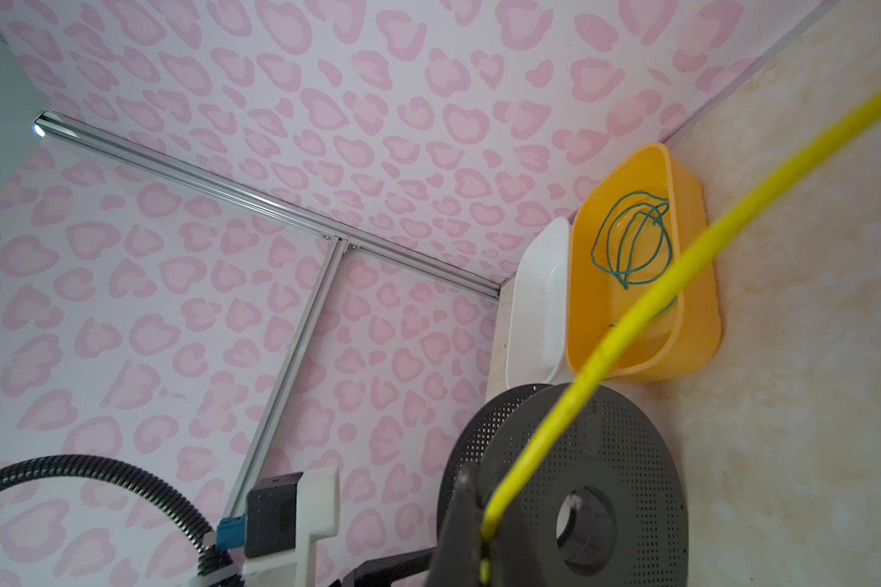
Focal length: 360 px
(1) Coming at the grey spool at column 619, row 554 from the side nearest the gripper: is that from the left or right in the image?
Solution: Left
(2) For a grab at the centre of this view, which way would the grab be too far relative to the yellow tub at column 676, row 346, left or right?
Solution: Left
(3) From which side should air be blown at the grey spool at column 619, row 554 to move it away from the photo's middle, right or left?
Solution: Left
